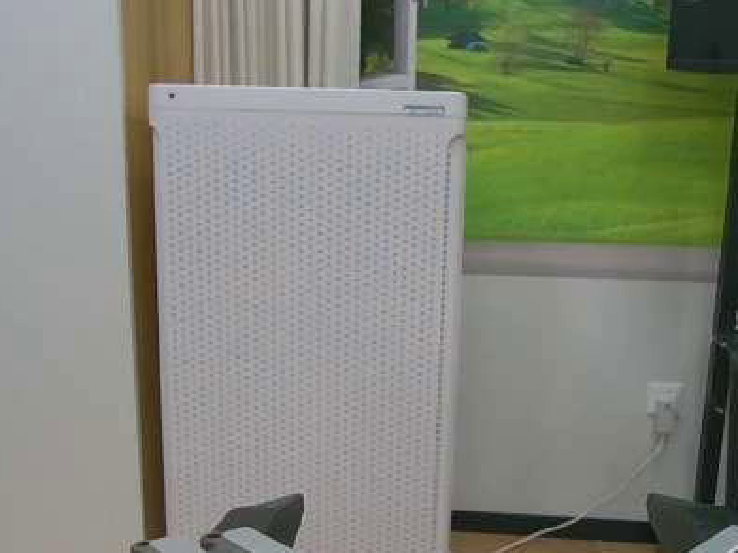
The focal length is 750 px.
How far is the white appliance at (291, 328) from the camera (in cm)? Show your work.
Actual span ~ 54.7 cm
Edge pixels: (159, 327), (458, 331)
Span in pixels = sqrt((458 - 159)**2 + (331 - 327)**2) = 299 px
Distance = focal length * actual span / span in pixels = 750 * 54.7 / 299 = 137.2 cm
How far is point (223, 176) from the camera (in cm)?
129.6
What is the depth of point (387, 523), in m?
1.413
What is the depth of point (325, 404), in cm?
137.0
